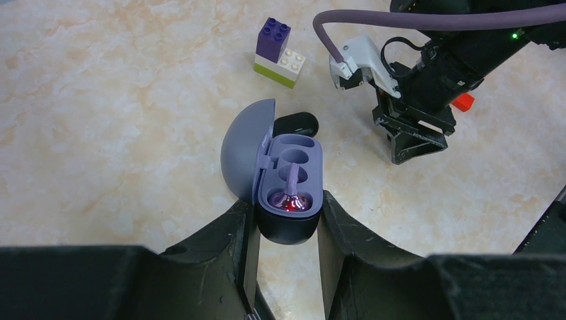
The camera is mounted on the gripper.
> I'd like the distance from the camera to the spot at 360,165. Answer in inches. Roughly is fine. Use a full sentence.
The camera is separated from the spot at 360,165 by 16 in.
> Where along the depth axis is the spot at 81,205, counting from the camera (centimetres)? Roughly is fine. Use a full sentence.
In camera coordinates, the spot at 81,205 has a depth of 33 cm.
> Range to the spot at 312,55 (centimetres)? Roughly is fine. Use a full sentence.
The estimated depth of the spot at 312,55 from the camera is 45 cm.
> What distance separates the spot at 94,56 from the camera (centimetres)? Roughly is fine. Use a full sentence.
In camera coordinates, the spot at 94,56 has a depth of 39 cm.
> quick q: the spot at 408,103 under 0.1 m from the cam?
nope
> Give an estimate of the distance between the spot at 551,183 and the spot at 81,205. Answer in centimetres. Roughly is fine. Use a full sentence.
distance from the spot at 551,183 to the spot at 81,205 is roughly 67 cm
